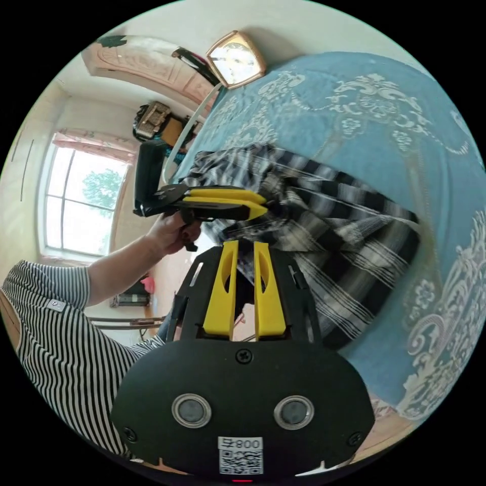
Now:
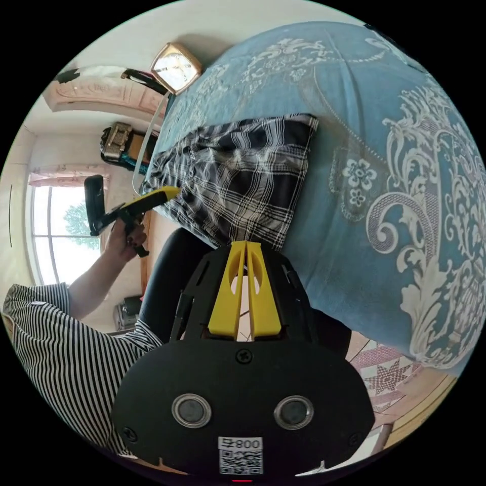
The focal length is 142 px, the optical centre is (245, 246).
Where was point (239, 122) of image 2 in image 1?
[335, 172]
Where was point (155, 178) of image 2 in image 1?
[194, 180]
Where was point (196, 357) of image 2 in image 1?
on the gripper
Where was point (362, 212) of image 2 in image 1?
[413, 325]
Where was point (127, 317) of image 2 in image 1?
[123, 295]
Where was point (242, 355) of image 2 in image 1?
on the gripper
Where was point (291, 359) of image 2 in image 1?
on the gripper
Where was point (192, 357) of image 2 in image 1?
on the gripper
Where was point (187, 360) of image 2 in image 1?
on the gripper
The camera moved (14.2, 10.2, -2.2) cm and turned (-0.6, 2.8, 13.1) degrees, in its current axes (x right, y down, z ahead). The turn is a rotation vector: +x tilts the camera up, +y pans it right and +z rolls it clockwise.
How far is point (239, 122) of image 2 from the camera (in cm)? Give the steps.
In image 1: (335, 172)
Lens distortion: too large to triangulate
Depth: about 25.3 cm
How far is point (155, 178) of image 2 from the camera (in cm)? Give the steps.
In image 1: (194, 180)
Lens distortion: too large to triangulate
Depth: about 60.5 cm
